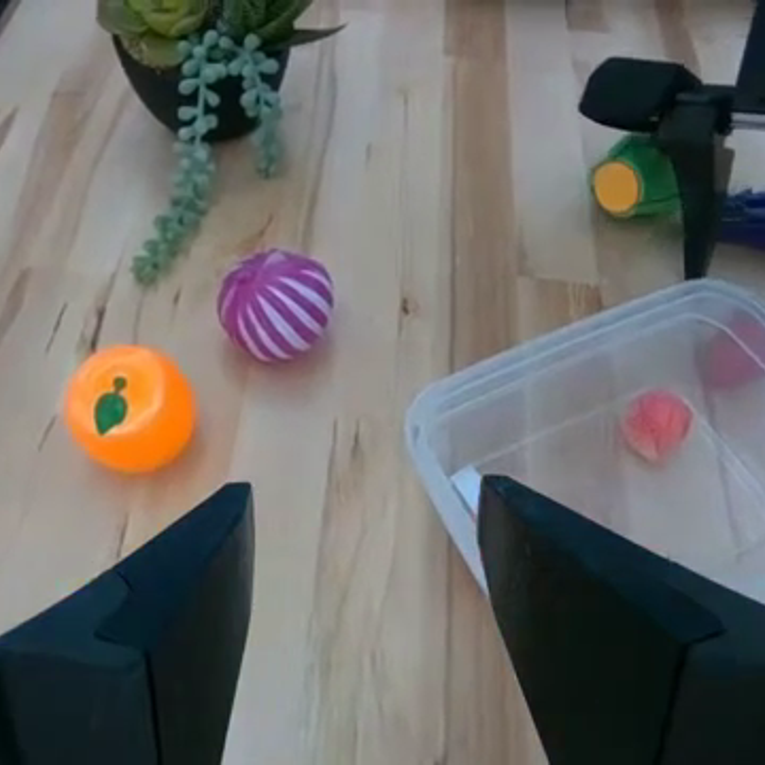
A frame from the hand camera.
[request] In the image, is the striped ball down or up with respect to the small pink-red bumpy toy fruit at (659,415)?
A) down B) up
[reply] B
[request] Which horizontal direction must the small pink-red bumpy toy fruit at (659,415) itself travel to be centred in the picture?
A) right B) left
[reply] B
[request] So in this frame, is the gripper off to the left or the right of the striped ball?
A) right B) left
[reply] A
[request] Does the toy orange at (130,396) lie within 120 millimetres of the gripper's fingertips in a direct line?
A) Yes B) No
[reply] B
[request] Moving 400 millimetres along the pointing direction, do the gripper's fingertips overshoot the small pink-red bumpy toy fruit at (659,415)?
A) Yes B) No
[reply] A
